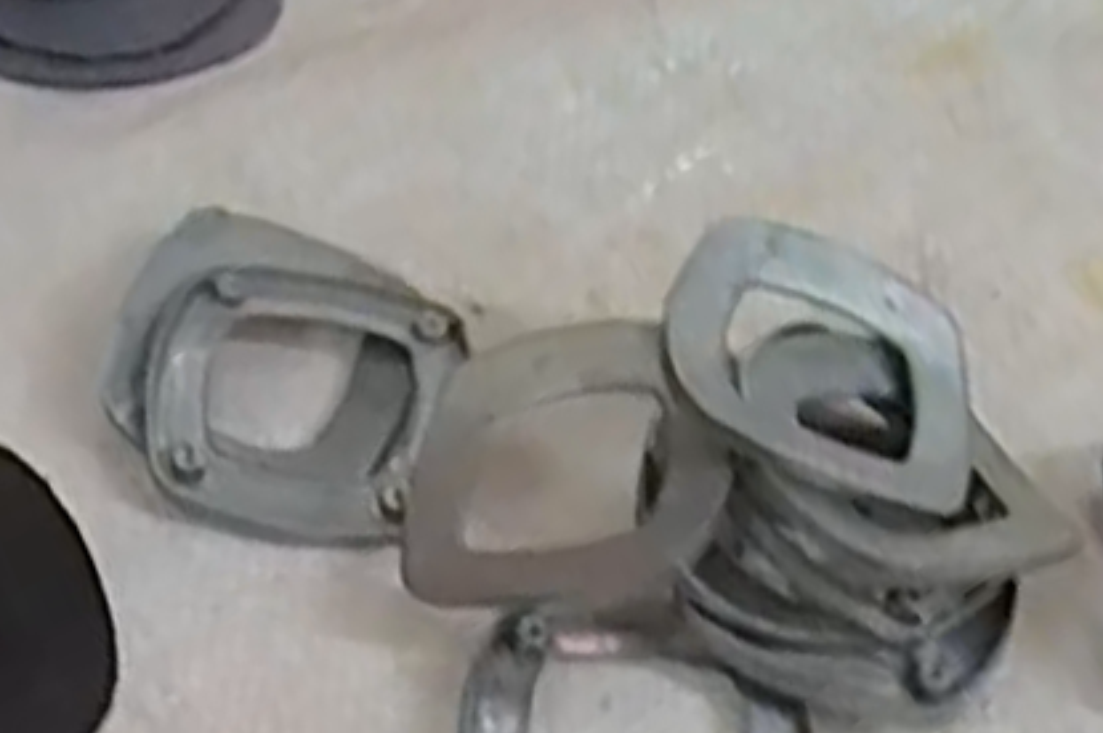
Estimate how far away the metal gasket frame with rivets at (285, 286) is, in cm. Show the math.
Opposite edges: (117, 328), (419, 444)
Physical span: about 6.3 cm
Span in the image = sqrt((419 - 117)^2 + (444 - 328)^2) = 324 px
Focal length: about 1790 px
Distance = focal length * physical span / span in the image = 1790 * 6.3 / 324 = 34.8 cm
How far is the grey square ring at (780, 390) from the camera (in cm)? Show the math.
Opposite edges: (665, 302), (971, 456)
Physical span: about 6.3 cm
Span in the image = sqrt((971 - 665)^2 + (456 - 302)^2) = 343 px
Distance = focal length * physical span / span in the image = 1790 * 6.3 / 343 = 32.9 cm
